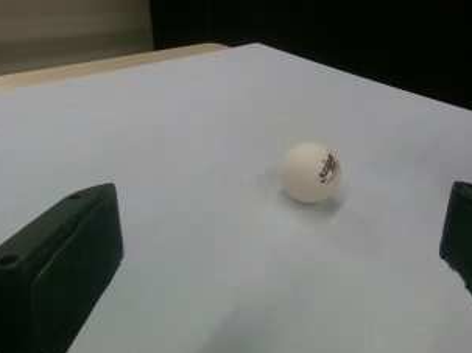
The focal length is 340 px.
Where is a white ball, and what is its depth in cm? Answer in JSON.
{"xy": [310, 170], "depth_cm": 20.3}
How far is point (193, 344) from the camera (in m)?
0.142
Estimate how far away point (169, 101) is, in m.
0.336
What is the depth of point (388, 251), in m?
0.199
